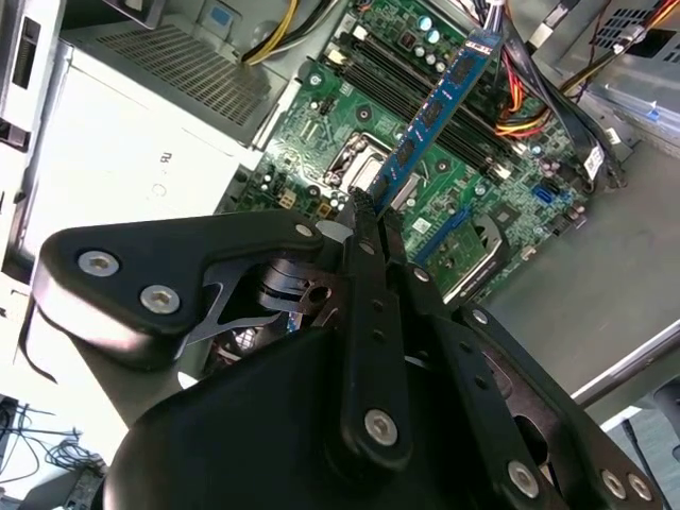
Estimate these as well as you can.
Which lies at the greater depth: the blue strip at (478, 50) or the green motherboard?
Answer:
That's the green motherboard.
how long is the blue strip at (478, 50)
Answer:
That's around 7.0 centimeters.
